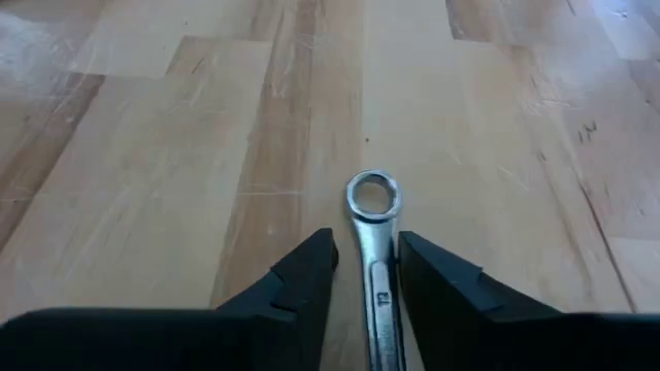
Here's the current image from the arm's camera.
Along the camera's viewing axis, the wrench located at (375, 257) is 8 centimeters out.
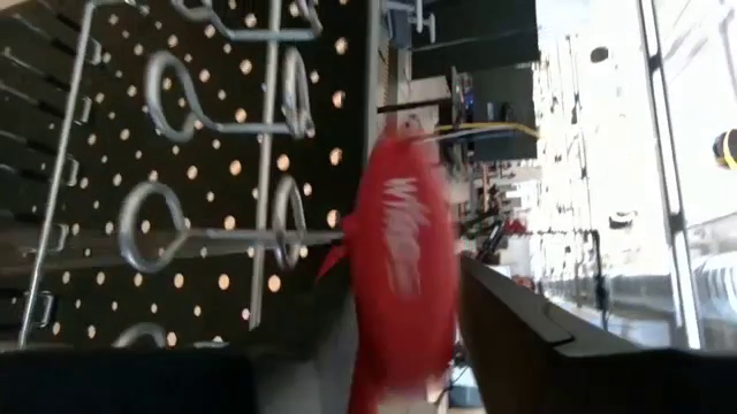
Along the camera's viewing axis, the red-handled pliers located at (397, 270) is 8 centimeters out.
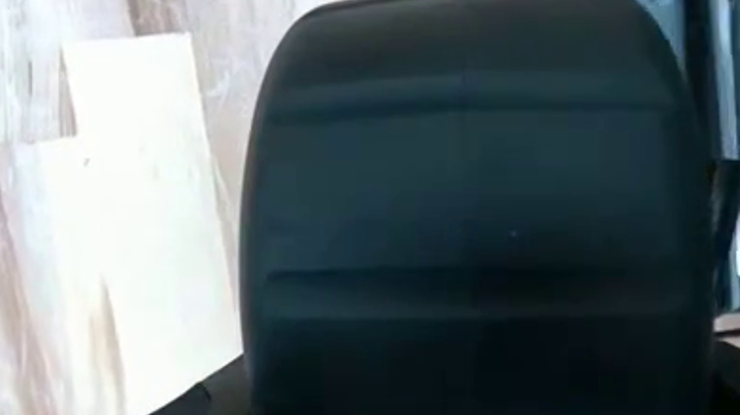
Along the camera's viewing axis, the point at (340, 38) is 7 centimeters out.
